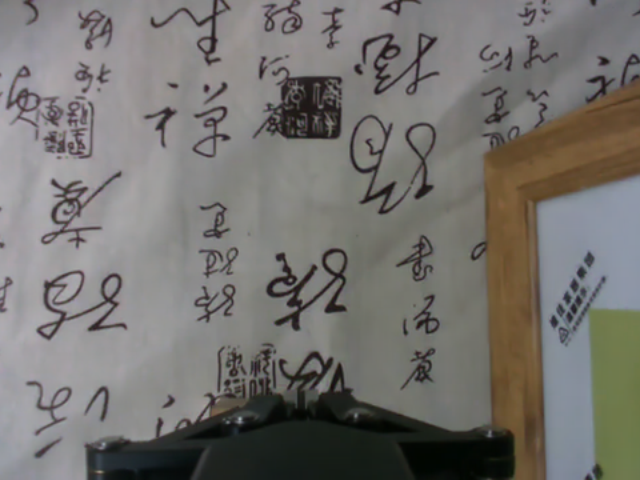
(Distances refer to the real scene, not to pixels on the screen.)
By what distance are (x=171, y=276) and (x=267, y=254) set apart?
48mm

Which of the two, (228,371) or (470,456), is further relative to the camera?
(228,371)

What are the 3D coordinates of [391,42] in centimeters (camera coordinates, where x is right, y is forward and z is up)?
(3.6, 30.5, 10.0)

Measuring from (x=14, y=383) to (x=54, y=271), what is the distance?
5.5 cm

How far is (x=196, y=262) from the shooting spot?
0.961 ft

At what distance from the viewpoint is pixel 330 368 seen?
29.0cm

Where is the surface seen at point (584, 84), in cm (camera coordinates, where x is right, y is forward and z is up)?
(13.3, 30.6, 7.8)

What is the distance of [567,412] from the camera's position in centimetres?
25.1

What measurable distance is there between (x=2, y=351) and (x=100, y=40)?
0.523ft

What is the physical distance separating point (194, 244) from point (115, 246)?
0.125ft

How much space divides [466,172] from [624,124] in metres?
0.096

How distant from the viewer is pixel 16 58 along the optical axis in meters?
0.301

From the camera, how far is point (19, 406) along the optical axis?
0.283 m

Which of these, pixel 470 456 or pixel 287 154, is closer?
pixel 470 456

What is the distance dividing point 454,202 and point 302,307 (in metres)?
0.091

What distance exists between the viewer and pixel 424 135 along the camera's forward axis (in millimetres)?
301

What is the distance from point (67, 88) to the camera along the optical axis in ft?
0.984

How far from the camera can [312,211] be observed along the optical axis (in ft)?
0.973

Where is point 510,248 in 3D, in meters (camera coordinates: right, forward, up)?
(0.089, 0.284, -0.004)

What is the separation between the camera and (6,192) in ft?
0.965

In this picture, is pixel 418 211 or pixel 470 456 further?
pixel 418 211
